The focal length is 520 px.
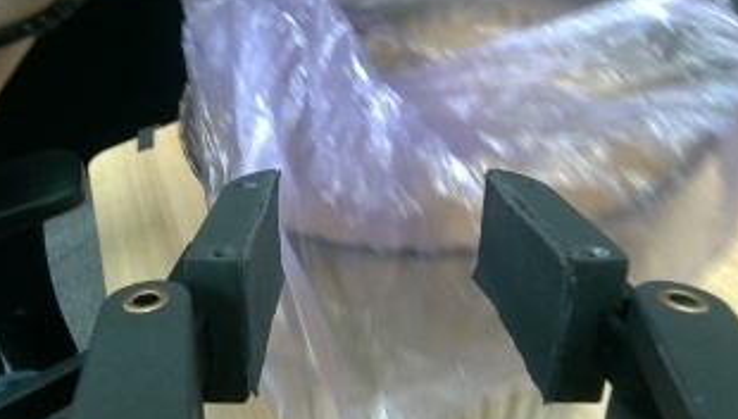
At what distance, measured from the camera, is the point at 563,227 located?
8.2 centimetres

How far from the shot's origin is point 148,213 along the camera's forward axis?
1.771 feet

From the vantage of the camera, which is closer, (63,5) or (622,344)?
(622,344)

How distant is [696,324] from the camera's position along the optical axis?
0.066m

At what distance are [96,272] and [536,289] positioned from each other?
1.452 metres

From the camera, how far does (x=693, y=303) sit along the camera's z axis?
7.1 centimetres

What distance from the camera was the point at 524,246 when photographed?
0.286ft

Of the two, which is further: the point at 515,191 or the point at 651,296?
the point at 515,191

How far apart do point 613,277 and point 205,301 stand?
0.057m

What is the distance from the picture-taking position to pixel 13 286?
18.84 inches

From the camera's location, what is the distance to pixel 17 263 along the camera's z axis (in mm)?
467

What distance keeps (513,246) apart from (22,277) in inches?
20.93

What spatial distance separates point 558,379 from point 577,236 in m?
0.022

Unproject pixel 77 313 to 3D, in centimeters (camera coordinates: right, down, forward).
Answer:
(-71.9, 25.5, 124.5)

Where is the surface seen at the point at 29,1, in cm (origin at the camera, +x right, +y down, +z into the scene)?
(-23.1, -14.2, 33.0)

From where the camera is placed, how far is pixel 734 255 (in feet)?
1.364
